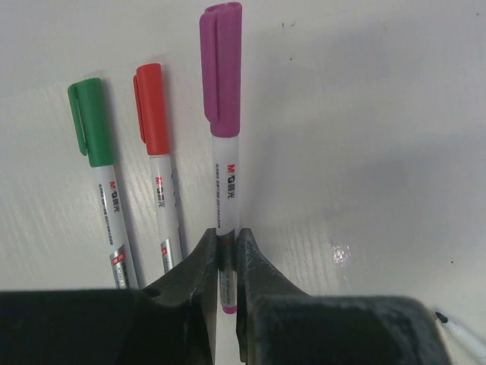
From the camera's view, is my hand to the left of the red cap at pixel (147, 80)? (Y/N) N
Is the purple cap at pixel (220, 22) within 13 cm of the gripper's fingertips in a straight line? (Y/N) Y
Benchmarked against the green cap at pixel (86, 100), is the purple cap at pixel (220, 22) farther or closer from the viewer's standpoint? closer
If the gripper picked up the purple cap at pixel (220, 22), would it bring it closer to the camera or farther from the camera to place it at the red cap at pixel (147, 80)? farther
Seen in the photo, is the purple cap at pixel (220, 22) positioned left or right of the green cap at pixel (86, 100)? right
